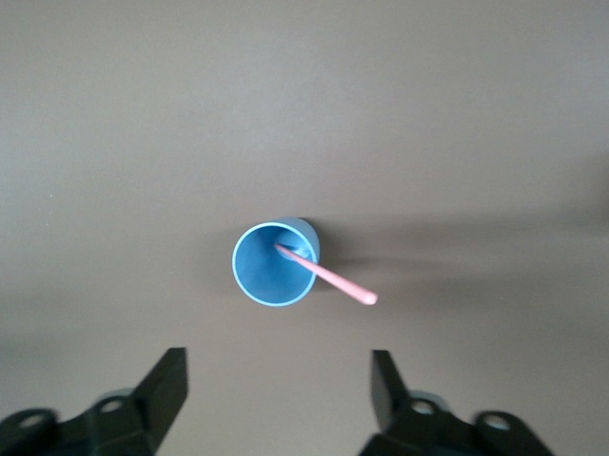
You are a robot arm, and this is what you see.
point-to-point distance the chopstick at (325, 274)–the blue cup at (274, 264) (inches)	6.6
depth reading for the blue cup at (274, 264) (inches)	16.4
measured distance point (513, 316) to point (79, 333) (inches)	21.9
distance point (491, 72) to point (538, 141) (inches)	3.4
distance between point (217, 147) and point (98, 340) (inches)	12.4
